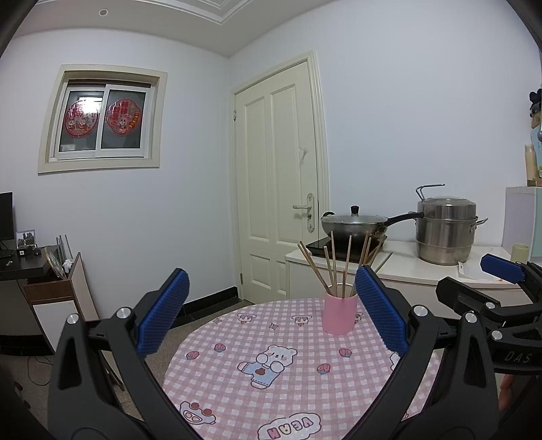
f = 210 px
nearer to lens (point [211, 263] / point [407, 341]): Point [407, 341]
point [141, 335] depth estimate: 6 centimeters
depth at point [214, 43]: 154 centimeters
